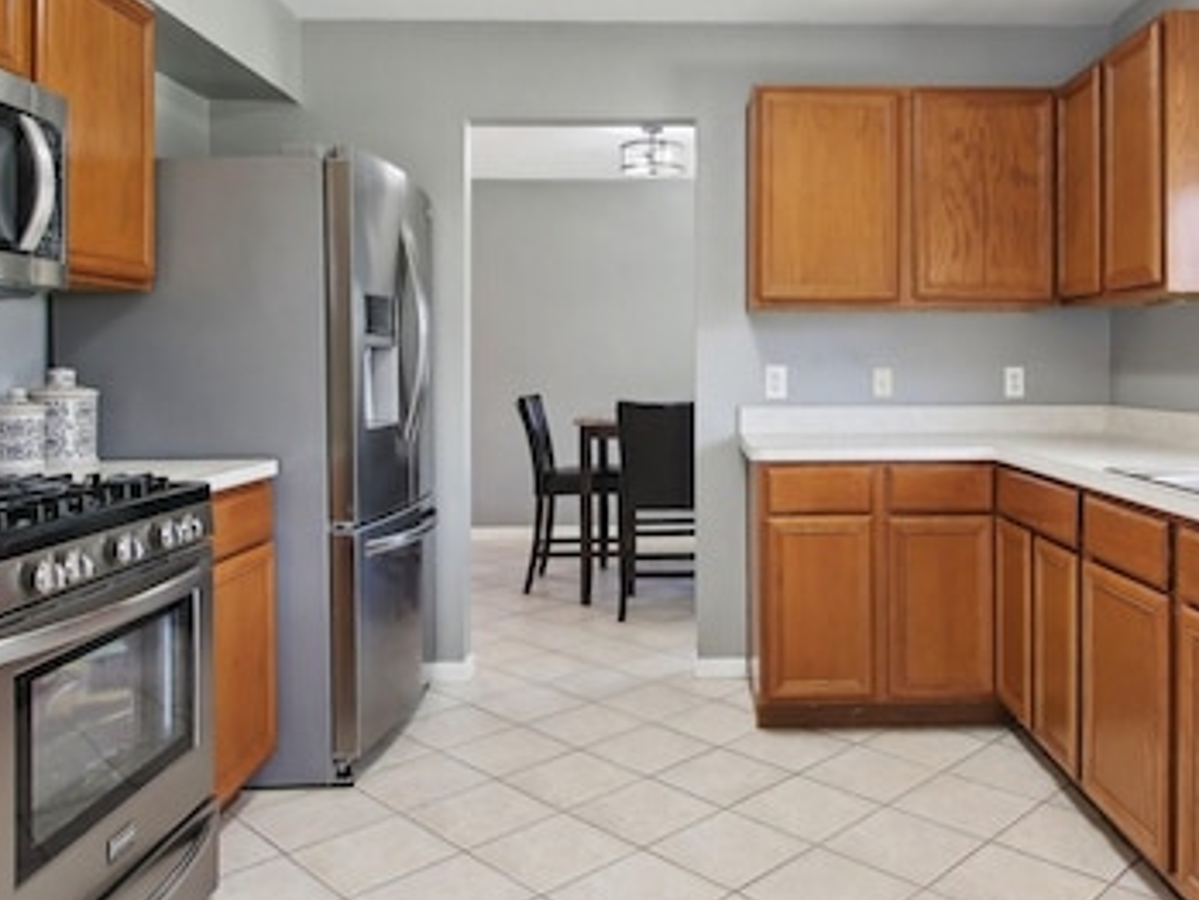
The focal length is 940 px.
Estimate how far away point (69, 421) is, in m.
2.37
